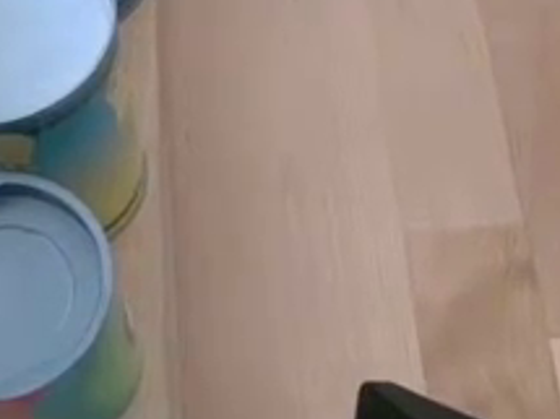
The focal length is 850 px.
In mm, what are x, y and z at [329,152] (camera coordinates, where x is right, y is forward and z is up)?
(19, 383, 24)

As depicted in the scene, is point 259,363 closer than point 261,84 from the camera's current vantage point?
Yes

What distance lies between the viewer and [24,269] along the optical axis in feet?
0.73

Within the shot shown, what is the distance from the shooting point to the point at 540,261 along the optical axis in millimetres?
367

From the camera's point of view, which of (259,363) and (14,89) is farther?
(259,363)

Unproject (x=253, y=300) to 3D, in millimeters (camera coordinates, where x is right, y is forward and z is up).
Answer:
(-12, 353, -38)

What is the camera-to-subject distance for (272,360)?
342 millimetres

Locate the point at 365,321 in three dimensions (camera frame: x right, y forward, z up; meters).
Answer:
(0.033, 0.352, -0.045)

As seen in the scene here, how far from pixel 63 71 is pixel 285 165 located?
0.16m

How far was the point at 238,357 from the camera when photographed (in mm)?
342

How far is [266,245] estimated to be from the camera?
363 millimetres

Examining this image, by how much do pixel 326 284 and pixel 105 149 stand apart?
0.13 metres

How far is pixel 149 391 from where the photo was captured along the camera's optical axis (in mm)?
287

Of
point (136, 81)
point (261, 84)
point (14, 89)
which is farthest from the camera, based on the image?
point (261, 84)

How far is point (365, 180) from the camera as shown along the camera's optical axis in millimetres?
378

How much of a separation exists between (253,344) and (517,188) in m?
0.13

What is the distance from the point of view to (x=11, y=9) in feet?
0.78

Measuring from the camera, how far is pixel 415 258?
36.4cm

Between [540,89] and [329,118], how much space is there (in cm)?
8.9

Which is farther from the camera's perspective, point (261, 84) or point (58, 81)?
point (261, 84)

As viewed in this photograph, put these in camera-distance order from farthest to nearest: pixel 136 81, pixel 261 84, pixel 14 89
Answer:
pixel 261 84 → pixel 136 81 → pixel 14 89

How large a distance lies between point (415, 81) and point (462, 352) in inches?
4.85

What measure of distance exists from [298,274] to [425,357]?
0.06 metres
